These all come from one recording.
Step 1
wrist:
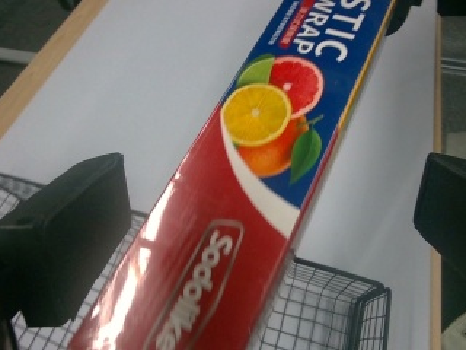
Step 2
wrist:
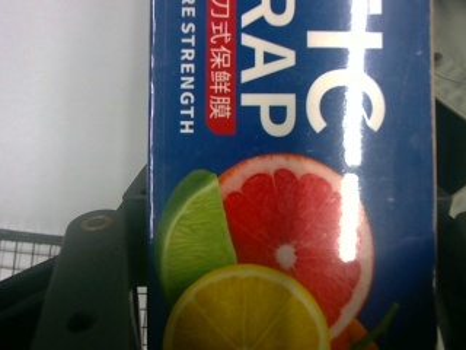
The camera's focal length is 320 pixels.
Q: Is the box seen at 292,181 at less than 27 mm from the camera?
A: no
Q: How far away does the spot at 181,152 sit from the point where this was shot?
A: ~55 mm
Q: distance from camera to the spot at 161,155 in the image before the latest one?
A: ~368 mm
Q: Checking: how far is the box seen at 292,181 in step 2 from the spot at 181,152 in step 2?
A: ~20 mm
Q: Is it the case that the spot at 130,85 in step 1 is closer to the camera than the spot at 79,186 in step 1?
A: no
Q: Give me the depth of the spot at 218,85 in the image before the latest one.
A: ~411 mm
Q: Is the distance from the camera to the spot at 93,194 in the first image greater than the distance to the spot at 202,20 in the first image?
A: no
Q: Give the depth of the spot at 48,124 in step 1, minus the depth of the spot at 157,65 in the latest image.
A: 359 mm
